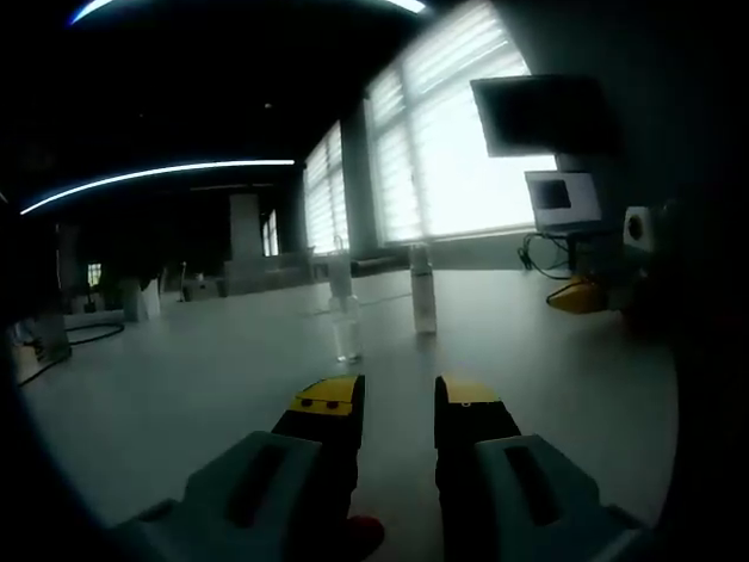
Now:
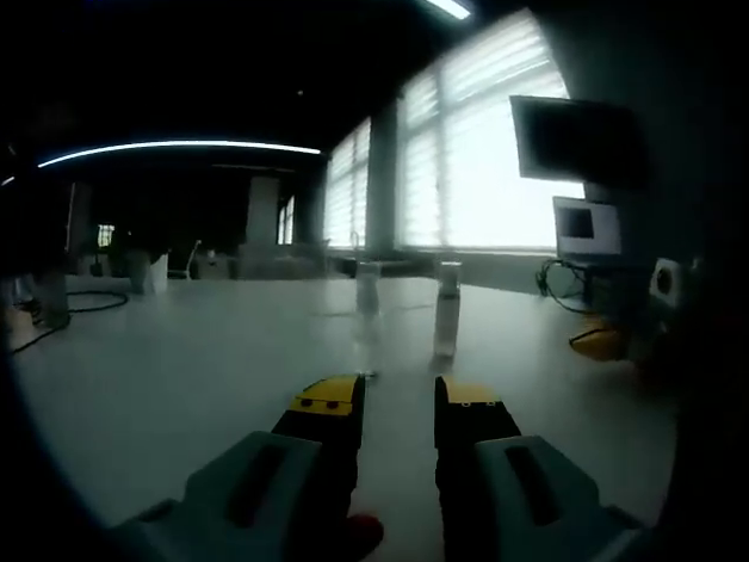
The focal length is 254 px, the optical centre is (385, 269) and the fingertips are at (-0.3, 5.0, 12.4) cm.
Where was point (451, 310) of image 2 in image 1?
[425, 287]
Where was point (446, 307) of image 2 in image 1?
[420, 284]
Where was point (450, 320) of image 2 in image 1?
[426, 296]
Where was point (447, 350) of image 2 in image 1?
[428, 326]
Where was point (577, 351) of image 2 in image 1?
[557, 308]
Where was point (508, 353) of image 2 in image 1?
[493, 330]
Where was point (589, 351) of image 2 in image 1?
[570, 307]
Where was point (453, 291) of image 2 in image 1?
[426, 269]
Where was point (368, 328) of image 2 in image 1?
[344, 312]
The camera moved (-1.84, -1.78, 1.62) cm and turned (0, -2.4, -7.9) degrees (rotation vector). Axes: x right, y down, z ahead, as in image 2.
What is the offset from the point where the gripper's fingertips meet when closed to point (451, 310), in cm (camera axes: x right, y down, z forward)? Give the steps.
In image 1: (425, 287)
Lens distortion: too large to triangulate
Depth by eye ~ 30.4 cm
Right of the camera ~ 8.2 cm
Down from the camera ~ 5.1 cm
From the fingertips = (right, down, depth) - fingertips = (8.2, 5.1, 30.4) - (-0.3, 5.0, 12.4) = (8.5, 0.1, 18.0) cm
Between the fingers? no
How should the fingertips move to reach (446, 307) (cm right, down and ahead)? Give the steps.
In image 1: (420, 284)
Lens distortion: small
With the camera's turn undone = (420, 284) rotated by (0, 2.4, 7.9) degrees = (428, 290)
Parallax in x = 428 - 446 = -18 px
Pixels from centre = 428 - 385 = 43 px
Depth = (focal length * move right - pixels from centre * move ahead) / parallax = (254 * (-1.84) - 43 * 1.62) / (-18) = (-467.36 - 69.66) / (-18) = -537.02 / (-18) = 29.8 cm
Right of the camera ~ 7.4 cm
Down from the camera ~ 4.6 cm
From the fingertips = (right, down, depth) - fingertips = (7.4, 4.6, 29.8) - (-0.3, 5.0, 12.4) = (7.7, -0.4, 17.4) cm
Between the fingers? no
